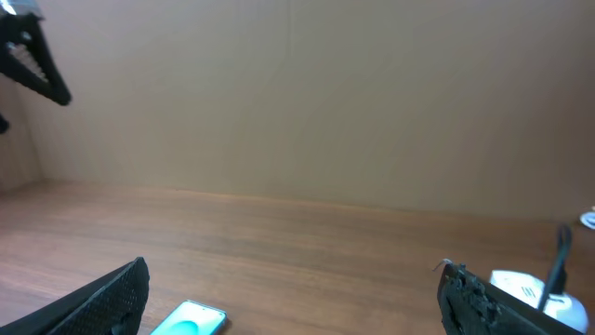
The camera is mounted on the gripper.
**Give the along-axis distance from the fingertip plane to the phone. (Unit: cm) No need to be exact.**
Approximately 17 cm.

**Across and up/down, how far is the phone from where the TCP is pointing? (Unit: cm) No need to be exact.**
12 cm left, then 24 cm down.

